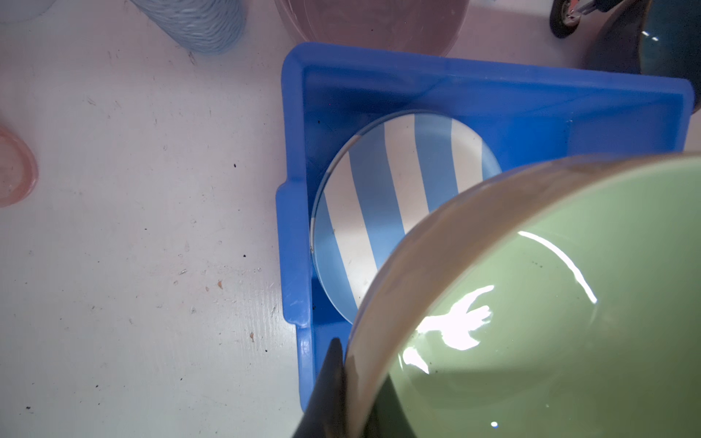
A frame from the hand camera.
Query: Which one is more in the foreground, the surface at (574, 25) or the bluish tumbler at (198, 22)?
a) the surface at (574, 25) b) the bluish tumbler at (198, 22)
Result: b
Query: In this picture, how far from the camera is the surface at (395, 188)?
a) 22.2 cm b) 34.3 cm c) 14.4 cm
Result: a
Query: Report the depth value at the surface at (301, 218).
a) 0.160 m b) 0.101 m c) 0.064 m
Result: a
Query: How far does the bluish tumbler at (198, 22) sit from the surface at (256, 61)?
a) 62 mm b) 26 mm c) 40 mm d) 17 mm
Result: a
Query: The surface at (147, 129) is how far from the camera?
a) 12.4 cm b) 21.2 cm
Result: b
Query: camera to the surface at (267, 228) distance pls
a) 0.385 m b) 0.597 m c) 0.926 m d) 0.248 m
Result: d
